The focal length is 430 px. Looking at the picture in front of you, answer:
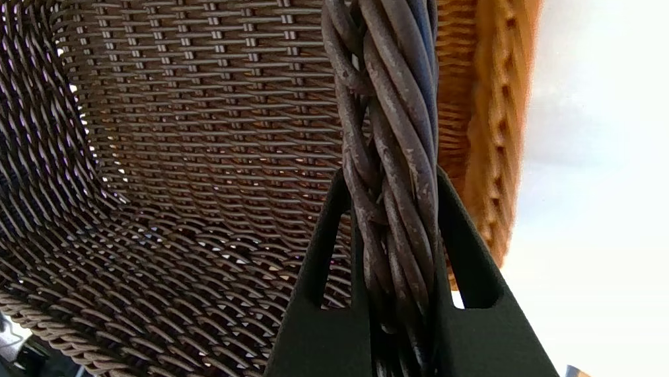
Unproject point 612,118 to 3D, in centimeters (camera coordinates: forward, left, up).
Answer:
(25.8, -17.2, 4.3)

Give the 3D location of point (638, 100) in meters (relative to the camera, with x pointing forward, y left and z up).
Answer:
(0.248, -0.181, 0.052)

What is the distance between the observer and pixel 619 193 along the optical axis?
0.893ft

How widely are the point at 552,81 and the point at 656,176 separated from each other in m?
0.09

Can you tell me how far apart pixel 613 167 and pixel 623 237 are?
0.168 feet

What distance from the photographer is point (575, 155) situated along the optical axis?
0.28 meters

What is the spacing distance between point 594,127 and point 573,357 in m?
0.19

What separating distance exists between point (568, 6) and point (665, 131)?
0.306ft

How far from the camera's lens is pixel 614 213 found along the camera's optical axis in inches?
10.97

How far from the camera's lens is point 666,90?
0.24 meters

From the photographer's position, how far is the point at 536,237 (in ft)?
1.02

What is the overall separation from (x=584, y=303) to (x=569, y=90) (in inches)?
6.31

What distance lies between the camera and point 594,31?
0.25 metres

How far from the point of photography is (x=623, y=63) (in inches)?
9.62

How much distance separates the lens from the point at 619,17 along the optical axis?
0.24m

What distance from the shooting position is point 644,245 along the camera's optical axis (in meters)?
0.28

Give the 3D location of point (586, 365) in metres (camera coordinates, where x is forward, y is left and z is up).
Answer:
(0.331, -0.202, -0.141)
